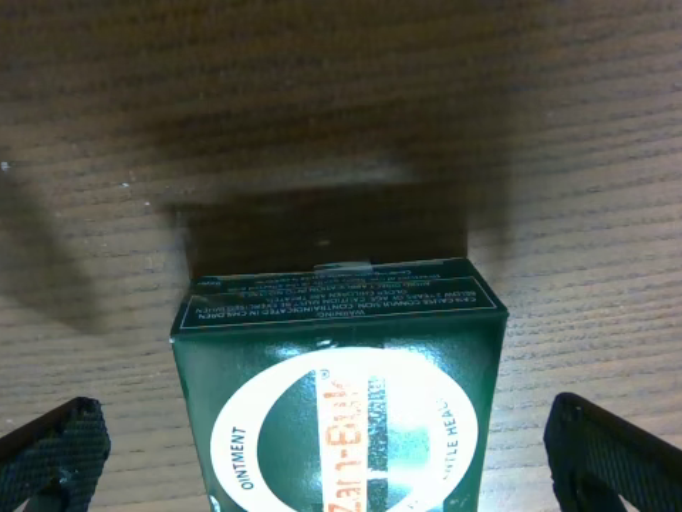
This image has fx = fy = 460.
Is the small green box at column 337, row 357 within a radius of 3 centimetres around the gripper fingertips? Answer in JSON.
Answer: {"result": true}
